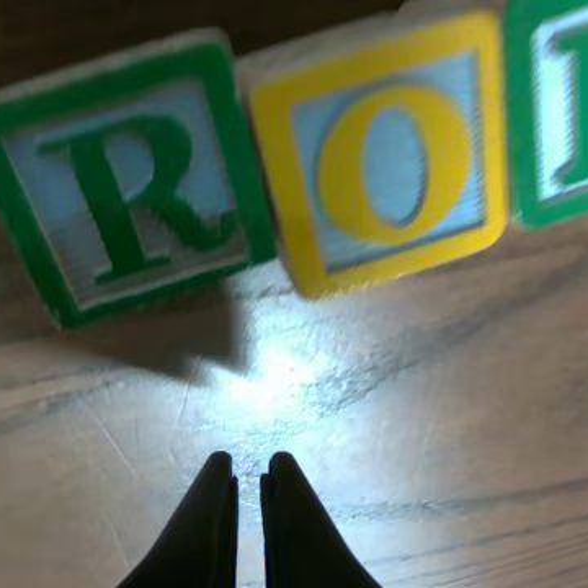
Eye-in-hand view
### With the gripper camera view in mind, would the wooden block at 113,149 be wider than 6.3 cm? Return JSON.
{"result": false}

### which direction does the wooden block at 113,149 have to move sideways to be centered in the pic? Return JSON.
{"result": "right"}

